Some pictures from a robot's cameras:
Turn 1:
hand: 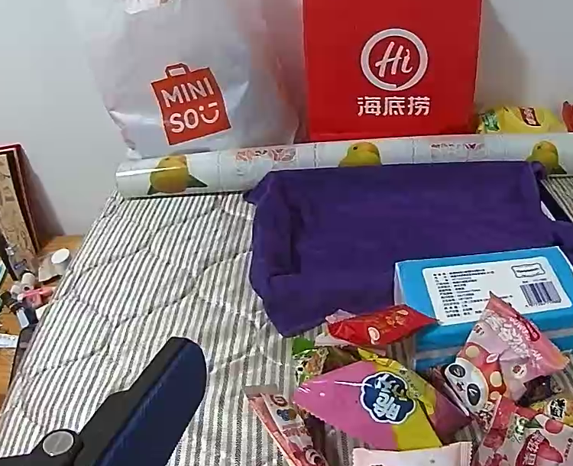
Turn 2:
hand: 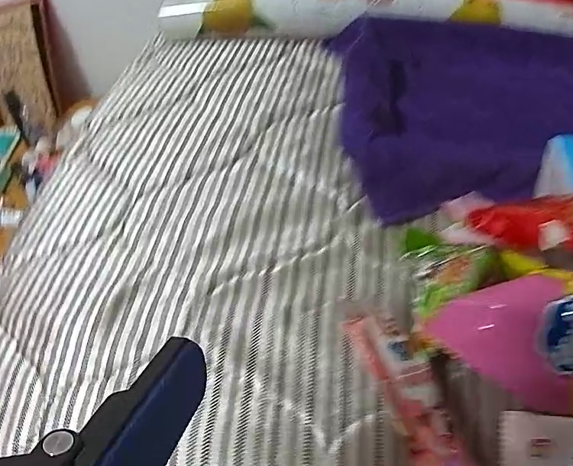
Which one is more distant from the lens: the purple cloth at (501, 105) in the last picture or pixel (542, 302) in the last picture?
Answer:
the purple cloth at (501, 105) in the last picture
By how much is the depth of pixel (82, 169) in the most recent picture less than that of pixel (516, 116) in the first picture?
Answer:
27.2 centimeters
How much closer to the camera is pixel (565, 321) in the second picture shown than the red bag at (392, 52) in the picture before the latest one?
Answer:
39.0 centimeters
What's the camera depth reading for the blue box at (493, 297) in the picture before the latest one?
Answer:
31.5 centimeters
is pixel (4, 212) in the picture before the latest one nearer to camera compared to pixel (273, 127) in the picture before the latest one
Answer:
no
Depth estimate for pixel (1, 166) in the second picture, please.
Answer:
64.7 centimeters
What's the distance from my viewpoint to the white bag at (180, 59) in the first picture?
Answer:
54.0 centimeters
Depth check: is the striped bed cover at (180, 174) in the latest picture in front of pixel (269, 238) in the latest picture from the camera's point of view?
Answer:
no
